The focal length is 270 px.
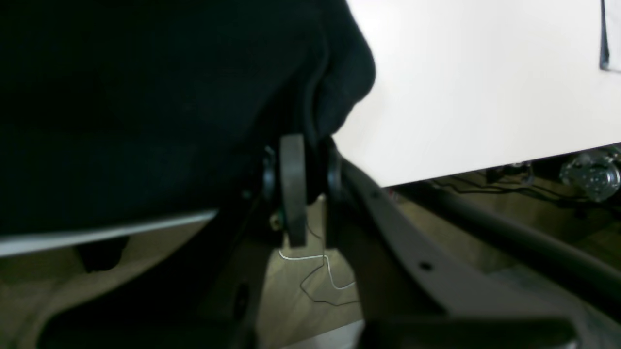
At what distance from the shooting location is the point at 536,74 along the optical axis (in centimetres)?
18.1

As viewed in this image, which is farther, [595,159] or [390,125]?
[595,159]

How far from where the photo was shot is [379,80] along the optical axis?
134 mm

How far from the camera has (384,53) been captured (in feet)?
0.43

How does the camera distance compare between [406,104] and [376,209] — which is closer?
[376,209]

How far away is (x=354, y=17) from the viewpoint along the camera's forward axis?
12.3 centimetres

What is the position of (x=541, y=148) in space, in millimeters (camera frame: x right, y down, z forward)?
(183, -21, 209)

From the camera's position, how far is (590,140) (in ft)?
0.78

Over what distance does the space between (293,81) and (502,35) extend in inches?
5.25

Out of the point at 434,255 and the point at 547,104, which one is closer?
the point at 434,255

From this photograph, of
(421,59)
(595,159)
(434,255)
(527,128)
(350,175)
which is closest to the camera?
(434,255)

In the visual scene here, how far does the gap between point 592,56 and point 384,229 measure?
0.26 metres

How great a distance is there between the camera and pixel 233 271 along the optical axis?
2.46 inches

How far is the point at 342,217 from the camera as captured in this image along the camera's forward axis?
0.300 feet

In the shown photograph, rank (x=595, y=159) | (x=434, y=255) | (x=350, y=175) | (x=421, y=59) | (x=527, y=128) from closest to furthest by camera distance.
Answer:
1. (x=434, y=255)
2. (x=350, y=175)
3. (x=421, y=59)
4. (x=527, y=128)
5. (x=595, y=159)

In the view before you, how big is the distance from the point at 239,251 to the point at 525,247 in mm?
149

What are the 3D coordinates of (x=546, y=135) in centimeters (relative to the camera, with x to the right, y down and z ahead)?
(18.4, -3.1, 20.7)

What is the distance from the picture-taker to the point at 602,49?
0.20 meters

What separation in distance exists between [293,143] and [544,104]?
0.674ft

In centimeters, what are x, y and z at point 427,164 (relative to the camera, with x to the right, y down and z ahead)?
(7.3, -0.6, 16.6)

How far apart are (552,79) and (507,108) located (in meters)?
0.05

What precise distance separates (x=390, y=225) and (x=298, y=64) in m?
0.09

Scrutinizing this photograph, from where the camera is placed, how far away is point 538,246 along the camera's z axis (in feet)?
0.44
